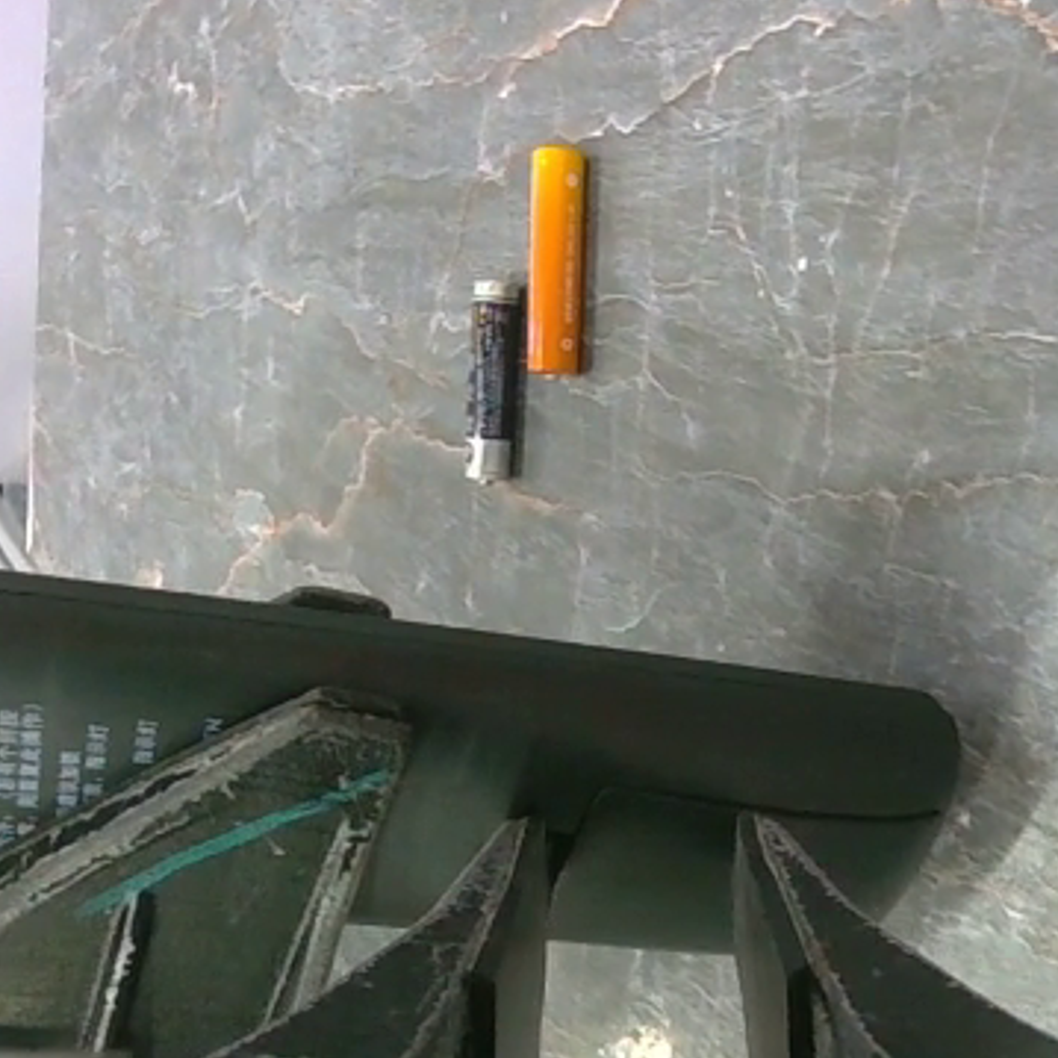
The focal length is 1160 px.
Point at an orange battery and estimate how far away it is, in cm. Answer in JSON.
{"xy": [555, 278], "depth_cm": 22.7}
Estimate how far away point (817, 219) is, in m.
0.190
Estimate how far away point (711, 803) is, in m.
0.153
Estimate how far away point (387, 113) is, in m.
0.276
